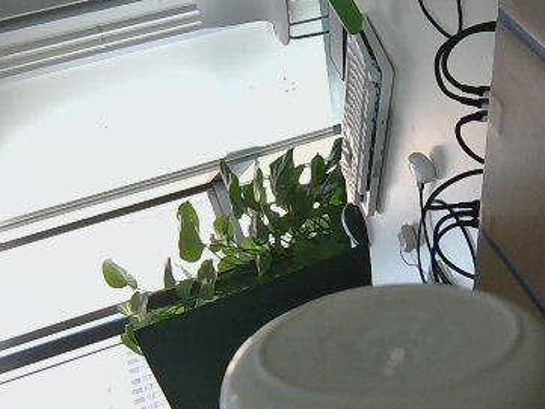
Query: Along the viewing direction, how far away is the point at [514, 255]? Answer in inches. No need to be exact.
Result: Its depth is about 25 inches.
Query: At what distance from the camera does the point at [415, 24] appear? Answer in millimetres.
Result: Close to 888 millimetres.
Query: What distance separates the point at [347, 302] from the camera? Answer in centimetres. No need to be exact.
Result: Approximately 13 centimetres.
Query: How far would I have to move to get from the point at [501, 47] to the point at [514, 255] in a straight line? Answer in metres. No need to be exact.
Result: Straight line: 0.20 metres.
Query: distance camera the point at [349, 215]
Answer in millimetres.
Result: Roughly 1509 millimetres from the viewpoint.
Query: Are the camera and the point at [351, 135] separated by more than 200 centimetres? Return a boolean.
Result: false
